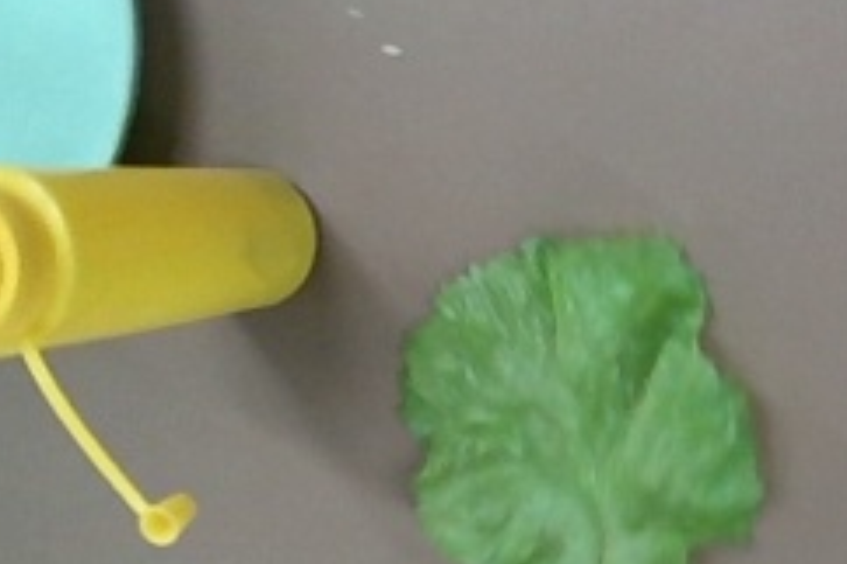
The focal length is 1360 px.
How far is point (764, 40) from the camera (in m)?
0.419
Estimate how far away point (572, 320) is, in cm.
42.1
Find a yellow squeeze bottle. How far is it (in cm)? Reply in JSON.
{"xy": [22, 264], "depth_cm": 31.8}
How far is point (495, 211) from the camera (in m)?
0.442
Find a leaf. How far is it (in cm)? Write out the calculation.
Location: (589, 446)
Opposite edges: (444, 549), (744, 398)
Size in pixels = √((744 - 444)² + (549 - 398)²) = 336 px
Actual size ≈ 10.4 cm
Distance = focal length · actual size / size in pixels = 1360 · 10.4 / 336 = 42.1 cm
